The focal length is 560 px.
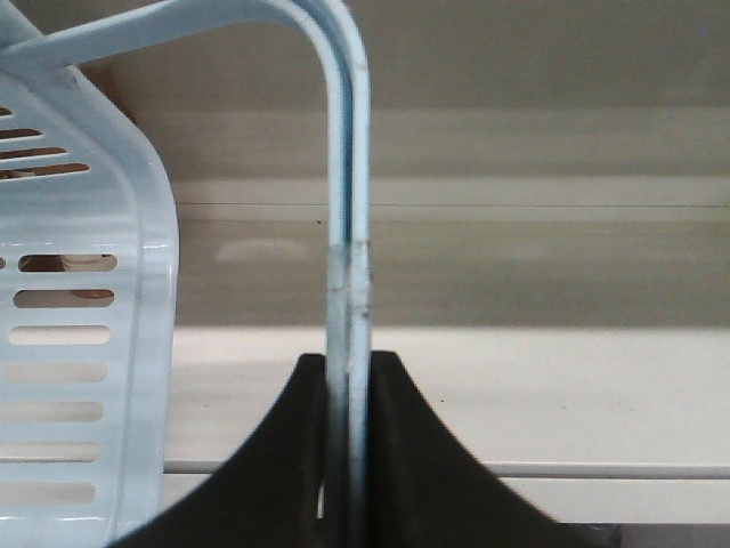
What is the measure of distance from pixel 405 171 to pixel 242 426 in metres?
0.28

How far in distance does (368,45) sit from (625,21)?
0.689ft

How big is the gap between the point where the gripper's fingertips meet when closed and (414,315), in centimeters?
34.7

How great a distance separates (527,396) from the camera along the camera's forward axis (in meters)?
0.38

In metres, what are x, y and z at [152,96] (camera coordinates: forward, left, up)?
(0.504, 0.177, 0.137)

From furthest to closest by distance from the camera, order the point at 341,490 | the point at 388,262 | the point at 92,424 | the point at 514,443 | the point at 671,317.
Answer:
1. the point at 388,262
2. the point at 671,317
3. the point at 514,443
4. the point at 92,424
5. the point at 341,490

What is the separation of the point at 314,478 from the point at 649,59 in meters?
0.53

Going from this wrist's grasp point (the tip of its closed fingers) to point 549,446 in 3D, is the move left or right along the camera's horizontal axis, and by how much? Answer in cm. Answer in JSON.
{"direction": "right", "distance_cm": 12.2}

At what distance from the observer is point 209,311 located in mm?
469

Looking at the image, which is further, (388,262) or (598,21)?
(388,262)

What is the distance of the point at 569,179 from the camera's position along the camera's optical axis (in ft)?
1.84

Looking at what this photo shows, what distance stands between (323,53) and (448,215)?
1.607 ft

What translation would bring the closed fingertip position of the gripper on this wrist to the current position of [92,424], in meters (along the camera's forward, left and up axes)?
(0.121, 0.110, -0.044)

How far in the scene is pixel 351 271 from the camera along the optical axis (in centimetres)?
10.8

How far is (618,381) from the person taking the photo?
1.292ft

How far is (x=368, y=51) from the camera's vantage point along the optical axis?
46.9cm

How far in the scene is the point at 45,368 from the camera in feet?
0.80

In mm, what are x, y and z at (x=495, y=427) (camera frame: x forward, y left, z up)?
(360, -92, -113)

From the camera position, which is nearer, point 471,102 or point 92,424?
point 92,424

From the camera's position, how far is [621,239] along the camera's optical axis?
23.26 inches

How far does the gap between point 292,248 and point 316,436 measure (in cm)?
47.8

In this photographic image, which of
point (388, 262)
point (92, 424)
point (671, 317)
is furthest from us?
point (388, 262)

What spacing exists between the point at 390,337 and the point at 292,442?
0.36 metres

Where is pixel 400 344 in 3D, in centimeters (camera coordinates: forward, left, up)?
(42.9, -3.8, -7.2)

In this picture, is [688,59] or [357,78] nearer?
[357,78]

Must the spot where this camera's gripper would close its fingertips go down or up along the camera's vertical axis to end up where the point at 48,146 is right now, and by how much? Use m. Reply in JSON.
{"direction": "up", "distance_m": 0.070}

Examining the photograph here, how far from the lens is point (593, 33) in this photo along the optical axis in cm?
47.0
